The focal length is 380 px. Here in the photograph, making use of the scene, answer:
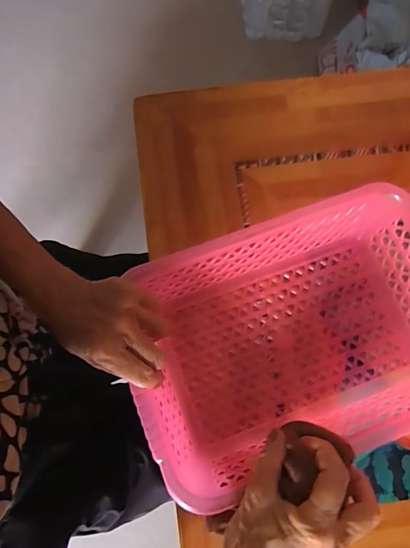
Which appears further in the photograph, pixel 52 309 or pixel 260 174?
pixel 260 174

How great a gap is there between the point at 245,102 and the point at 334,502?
1.461 ft

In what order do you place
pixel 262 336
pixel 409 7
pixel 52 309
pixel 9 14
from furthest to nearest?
pixel 9 14 → pixel 409 7 → pixel 262 336 → pixel 52 309

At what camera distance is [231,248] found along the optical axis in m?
0.366

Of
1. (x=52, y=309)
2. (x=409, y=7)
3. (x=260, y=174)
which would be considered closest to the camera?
(x=52, y=309)

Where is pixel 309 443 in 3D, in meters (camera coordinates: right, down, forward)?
(0.081, 0.132, 0.288)

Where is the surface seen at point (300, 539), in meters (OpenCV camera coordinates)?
(0.063, 0.176, 0.244)

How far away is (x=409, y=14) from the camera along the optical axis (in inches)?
33.54

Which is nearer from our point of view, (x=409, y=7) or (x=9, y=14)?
(x=409, y=7)

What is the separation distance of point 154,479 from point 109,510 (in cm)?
5.8

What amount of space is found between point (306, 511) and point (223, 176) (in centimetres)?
35.4

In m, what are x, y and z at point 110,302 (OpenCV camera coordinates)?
(-0.079, 0.025, 0.314)

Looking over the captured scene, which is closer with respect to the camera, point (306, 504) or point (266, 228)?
point (306, 504)

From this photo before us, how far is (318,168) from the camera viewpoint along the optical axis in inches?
18.62

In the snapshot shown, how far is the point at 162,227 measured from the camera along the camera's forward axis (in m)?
0.451

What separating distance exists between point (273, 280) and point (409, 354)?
0.161 metres

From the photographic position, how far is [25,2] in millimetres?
1400

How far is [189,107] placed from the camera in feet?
1.598

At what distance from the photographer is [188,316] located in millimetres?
413

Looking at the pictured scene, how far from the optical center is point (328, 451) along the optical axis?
0.280m

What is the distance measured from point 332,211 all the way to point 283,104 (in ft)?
0.636

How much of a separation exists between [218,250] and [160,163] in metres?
0.170

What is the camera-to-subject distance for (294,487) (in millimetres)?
273
